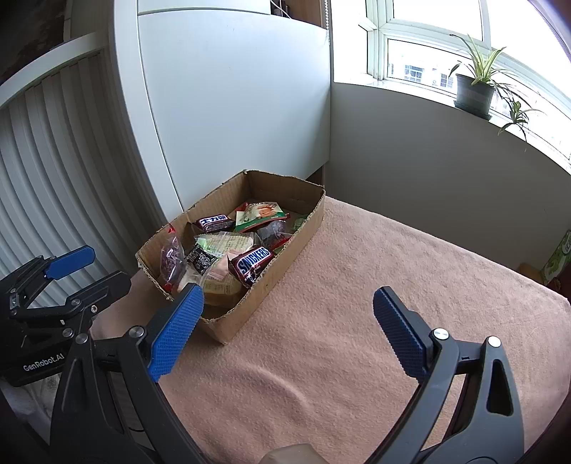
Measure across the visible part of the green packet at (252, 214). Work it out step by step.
Actual size ≈ 7.3 cm
Opposite edges: (235, 220), (278, 206)
Apparent size = √((278 - 235)² + (220 - 206)²) = 45 px
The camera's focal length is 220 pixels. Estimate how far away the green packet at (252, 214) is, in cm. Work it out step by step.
Depth = focal length × actual size / apparent size = 220 × 7.3 / 45 = 35.7 cm
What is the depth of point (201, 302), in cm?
10.7
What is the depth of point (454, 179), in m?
0.565
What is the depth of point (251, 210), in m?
0.349
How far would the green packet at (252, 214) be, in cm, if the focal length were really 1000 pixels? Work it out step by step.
Depth = focal length × actual size / apparent size = 1000 × 7.3 / 45 = 162.2 cm
